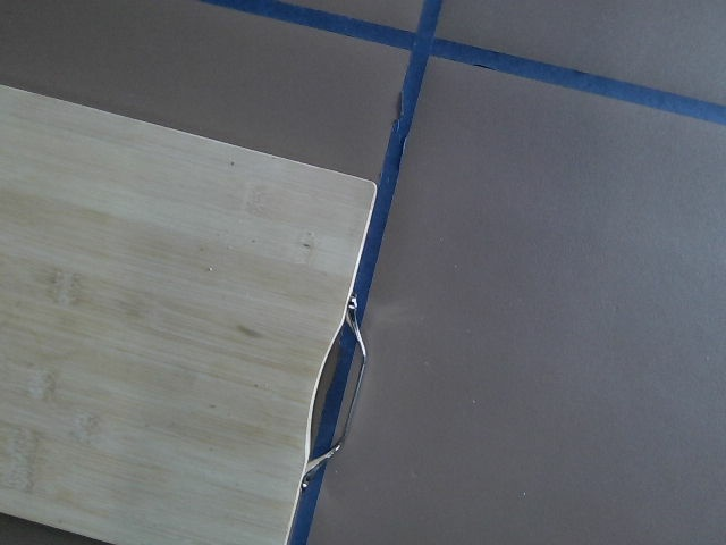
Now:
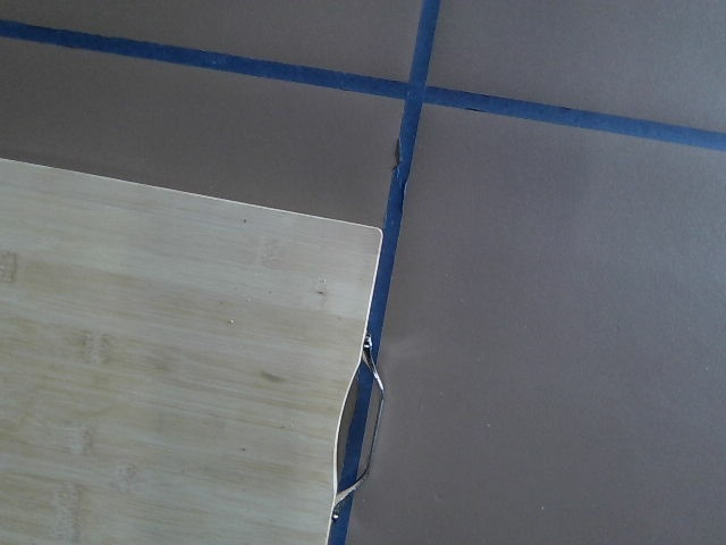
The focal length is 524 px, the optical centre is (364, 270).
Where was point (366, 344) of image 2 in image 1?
[351, 304]
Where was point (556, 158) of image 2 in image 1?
[565, 123]
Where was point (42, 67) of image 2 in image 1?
out of view
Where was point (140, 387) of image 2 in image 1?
[108, 332]
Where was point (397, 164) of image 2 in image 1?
[398, 117]
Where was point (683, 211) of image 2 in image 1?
[694, 189]
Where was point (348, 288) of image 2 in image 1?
[336, 244]
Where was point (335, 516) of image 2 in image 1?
[304, 484]
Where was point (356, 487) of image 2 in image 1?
[330, 456]
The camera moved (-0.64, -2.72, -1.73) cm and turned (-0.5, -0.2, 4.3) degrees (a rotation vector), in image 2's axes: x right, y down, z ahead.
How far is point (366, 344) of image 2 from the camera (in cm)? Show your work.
In image 1: (351, 304)
Lens distortion: small
With the camera's turn undone = (351, 304) rotated by (0.5, 0.2, -4.3) degrees = (355, 300)
Shift in y = 300 - 344 = -44 px
Pixels from centre = 300 - 270 = 30 px
Depth = (focal length · move down - pixels from centre · move ahead) / shift = (524 · (-2.72) - 30 · (-1.73)) / (-44) = (-1425.28 - (-51.9)) / (-44) = -1373.38 / (-44) = 31.2 cm
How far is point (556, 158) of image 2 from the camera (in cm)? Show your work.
In image 1: (565, 123)
Lens distortion: small
With the camera's turn undone = (565, 123) rotated by (0.5, 0.2, -4.3) degrees = (556, 103)
Shift in y = 103 - 158 = -55 px
Pixels from centre = 103 - 270 = -167 px
Depth = (focal length · move down - pixels from centre · move ahead) / shift = (524 · (-2.72) - (-167) · (-1.73)) / (-55) = (-1425.28 - 288.91) / (-55) = -1714.19 / (-55) = 31.2 cm
